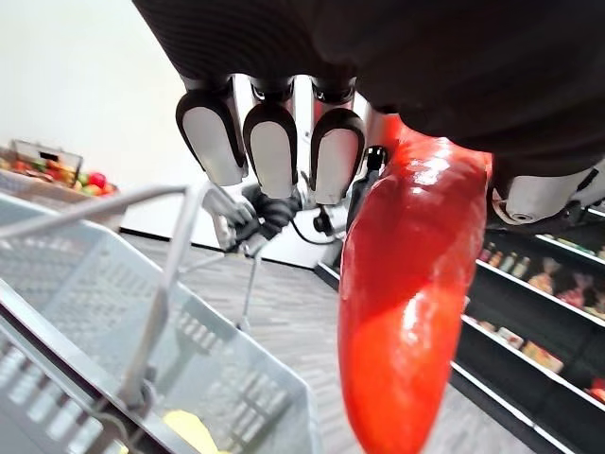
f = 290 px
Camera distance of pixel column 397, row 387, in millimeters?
70 millimeters

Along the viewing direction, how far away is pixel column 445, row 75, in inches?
2.0 inches

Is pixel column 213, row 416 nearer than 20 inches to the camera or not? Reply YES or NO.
YES

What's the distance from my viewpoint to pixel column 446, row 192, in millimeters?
89 millimeters

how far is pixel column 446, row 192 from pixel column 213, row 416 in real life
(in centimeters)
38.6 centimeters

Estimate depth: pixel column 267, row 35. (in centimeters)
6.4 centimeters

